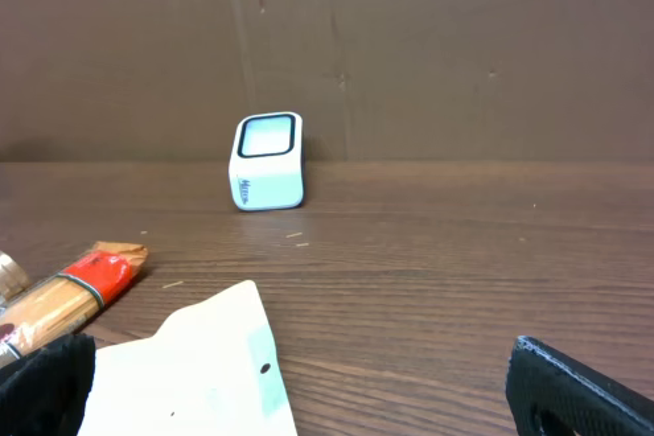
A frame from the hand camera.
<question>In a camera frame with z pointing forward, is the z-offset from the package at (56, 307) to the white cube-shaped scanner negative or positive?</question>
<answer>Positive</answer>
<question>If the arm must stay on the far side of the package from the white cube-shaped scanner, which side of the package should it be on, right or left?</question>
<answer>Left</answer>
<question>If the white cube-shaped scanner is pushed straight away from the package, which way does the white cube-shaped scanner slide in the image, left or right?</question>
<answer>Right</answer>
